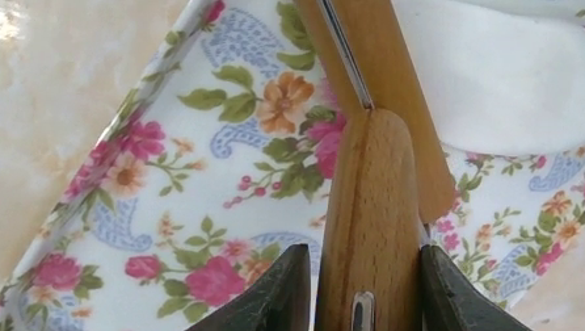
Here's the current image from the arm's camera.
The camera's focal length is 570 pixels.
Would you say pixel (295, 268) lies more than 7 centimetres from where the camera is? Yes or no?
yes
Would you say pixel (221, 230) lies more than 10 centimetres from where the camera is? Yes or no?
yes
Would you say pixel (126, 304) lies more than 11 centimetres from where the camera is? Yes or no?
yes
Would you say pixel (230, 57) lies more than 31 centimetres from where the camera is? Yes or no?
no
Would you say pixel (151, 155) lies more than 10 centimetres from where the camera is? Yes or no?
yes
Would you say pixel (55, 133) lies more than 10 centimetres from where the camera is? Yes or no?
yes
